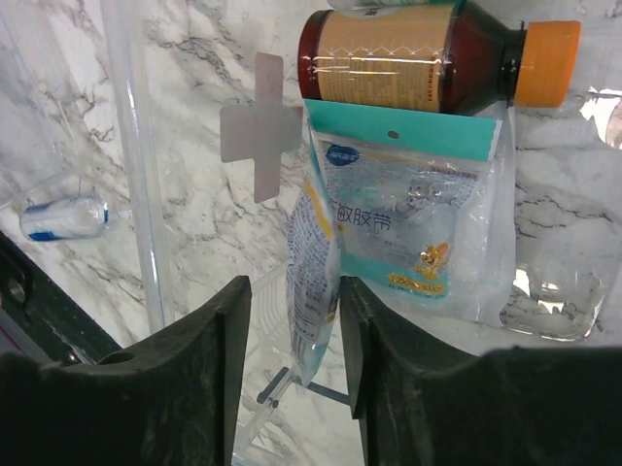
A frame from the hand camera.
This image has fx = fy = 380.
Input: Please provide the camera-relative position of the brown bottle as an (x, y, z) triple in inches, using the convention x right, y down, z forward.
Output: (1.8, -2.4, 5.2)
